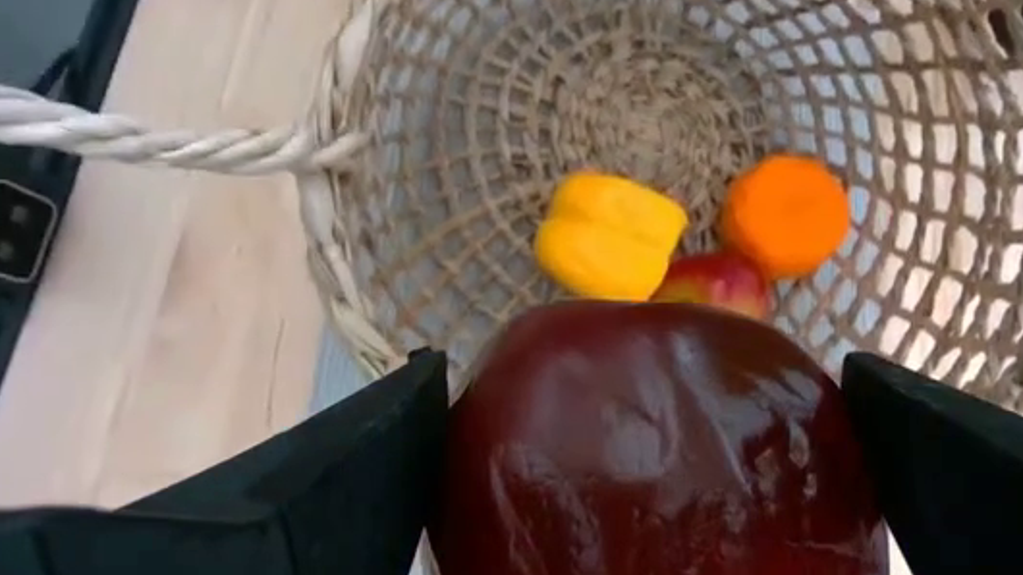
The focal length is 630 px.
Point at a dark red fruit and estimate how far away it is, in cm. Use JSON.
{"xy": [659, 467], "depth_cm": 8.3}
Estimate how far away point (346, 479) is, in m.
0.07
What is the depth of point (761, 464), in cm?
8.7
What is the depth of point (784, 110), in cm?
43.1
